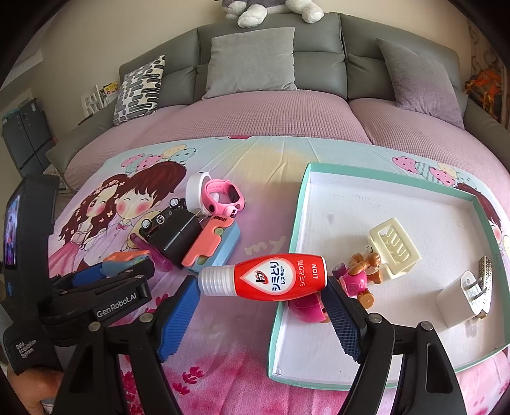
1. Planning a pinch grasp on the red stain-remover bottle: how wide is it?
Best guess: 2.5 centimetres.
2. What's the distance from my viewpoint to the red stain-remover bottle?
Maybe 10.4 centimetres.
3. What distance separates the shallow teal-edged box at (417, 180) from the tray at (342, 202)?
Looks like 11.6 centimetres.
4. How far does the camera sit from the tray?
Approximately 21.8 centimetres.
